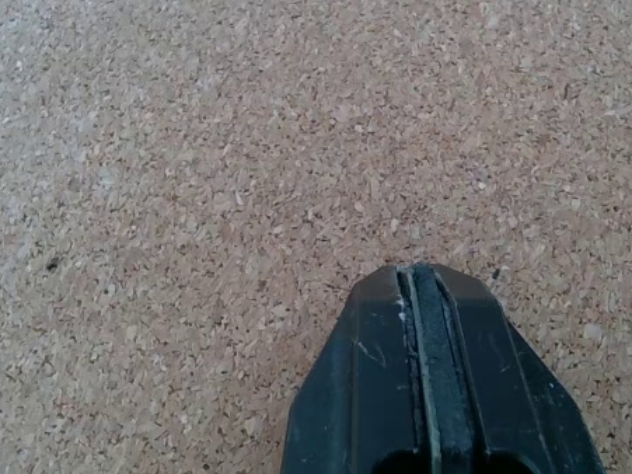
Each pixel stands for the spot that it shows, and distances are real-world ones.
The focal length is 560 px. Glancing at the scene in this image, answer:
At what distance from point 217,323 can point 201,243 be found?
0.018 metres

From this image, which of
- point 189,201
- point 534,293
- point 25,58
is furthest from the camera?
point 25,58

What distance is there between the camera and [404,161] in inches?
4.58

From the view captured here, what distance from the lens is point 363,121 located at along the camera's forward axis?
0.122 metres

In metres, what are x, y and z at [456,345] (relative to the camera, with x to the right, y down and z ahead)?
(0.018, 0.014, 0.070)

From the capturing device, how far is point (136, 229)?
12.0 centimetres

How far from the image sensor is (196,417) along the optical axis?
0.102m

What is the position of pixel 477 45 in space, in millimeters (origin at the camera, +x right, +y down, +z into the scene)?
(38, -45, 126)

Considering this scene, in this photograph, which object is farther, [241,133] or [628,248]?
[241,133]

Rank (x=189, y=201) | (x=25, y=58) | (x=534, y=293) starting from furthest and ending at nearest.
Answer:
(x=25, y=58)
(x=189, y=201)
(x=534, y=293)

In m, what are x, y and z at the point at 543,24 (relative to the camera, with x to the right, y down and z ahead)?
(0.053, -0.050, 0.126)

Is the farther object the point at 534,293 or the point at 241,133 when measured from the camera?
the point at 241,133

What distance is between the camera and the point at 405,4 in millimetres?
134

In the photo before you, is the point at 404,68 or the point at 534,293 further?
the point at 404,68

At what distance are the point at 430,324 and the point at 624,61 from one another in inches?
3.38

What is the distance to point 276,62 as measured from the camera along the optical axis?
0.437 feet

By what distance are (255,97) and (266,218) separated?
0.104ft

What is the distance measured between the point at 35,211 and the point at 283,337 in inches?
2.55

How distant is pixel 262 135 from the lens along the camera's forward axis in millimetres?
125

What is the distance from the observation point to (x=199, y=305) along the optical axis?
0.363 ft

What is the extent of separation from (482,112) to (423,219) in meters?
0.029

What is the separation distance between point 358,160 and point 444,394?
6.5cm

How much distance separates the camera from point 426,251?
107 mm
